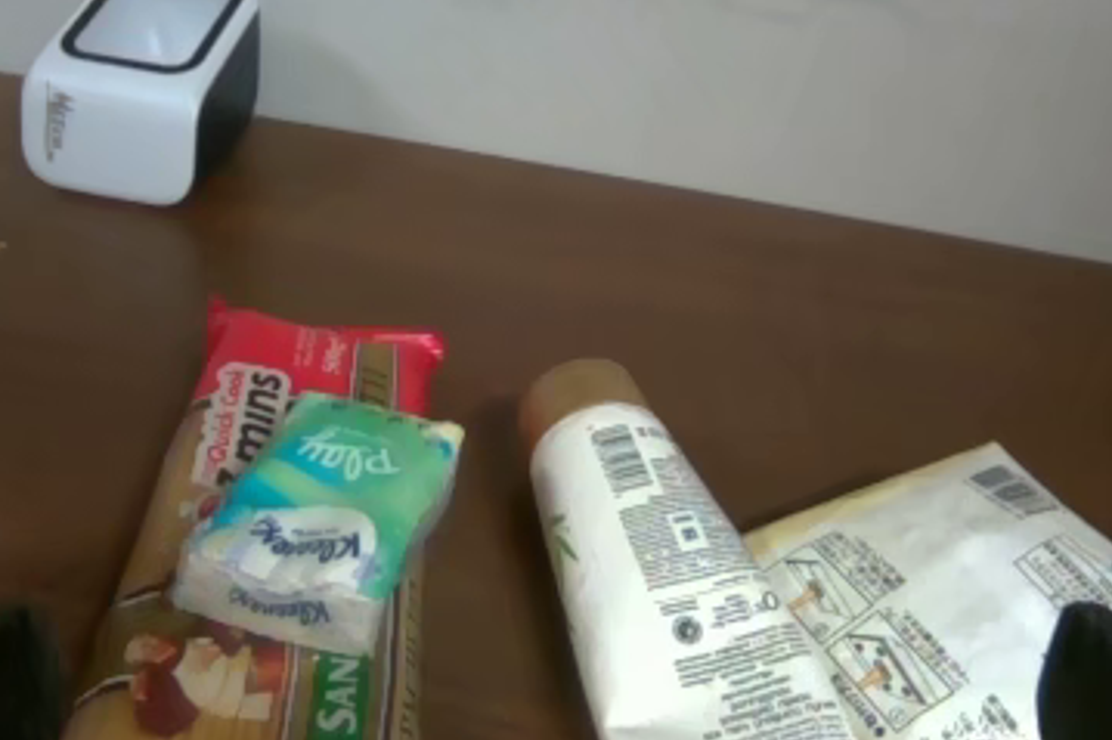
The scene depth at the packet @ <289, 571> is 239 mm.
The real width of the packet @ <289, 571> is roughly 49 mm.
